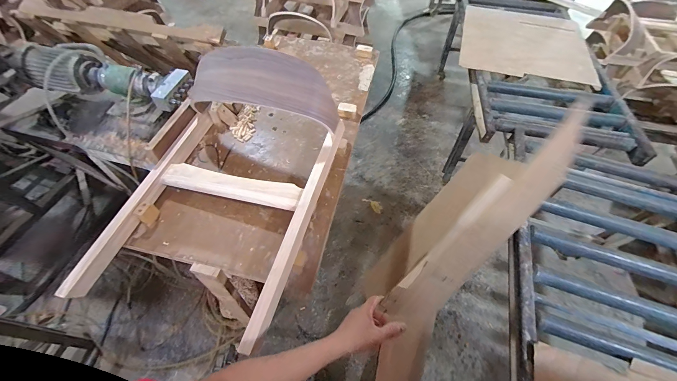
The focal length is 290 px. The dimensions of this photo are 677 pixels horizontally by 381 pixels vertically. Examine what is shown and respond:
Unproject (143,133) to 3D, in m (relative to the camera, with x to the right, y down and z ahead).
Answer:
(-0.790, -0.232, 1.169)

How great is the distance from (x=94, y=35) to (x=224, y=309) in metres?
1.49

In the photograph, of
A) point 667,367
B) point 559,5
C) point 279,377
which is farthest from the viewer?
point 559,5

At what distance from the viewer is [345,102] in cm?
115.0

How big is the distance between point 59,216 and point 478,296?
2337 mm

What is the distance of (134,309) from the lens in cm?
139.1

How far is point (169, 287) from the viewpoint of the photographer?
1.45 meters

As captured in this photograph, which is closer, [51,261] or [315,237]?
[315,237]

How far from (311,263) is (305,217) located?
12.8cm

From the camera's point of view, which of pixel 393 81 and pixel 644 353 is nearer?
pixel 644 353

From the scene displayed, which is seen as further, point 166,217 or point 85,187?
point 85,187

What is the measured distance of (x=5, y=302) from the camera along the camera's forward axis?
1.37 meters

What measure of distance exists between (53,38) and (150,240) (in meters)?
1.36

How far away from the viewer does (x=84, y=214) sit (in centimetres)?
164.9

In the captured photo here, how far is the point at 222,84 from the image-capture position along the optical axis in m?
0.87

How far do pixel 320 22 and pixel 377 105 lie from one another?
2.559 ft

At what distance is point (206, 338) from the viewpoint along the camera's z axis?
1357mm

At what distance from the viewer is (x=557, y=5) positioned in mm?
1999

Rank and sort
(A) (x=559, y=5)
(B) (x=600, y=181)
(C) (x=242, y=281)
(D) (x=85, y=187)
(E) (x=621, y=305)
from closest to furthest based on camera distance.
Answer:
(E) (x=621, y=305) < (B) (x=600, y=181) < (C) (x=242, y=281) < (D) (x=85, y=187) < (A) (x=559, y=5)

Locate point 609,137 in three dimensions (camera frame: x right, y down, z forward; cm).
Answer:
(125.4, -24.4, 133.7)

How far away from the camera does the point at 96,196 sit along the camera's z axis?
5.493ft

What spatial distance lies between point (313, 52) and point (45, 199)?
65.62 inches

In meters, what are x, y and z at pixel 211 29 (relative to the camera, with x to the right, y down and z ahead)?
(-0.577, -0.734, 1.316)
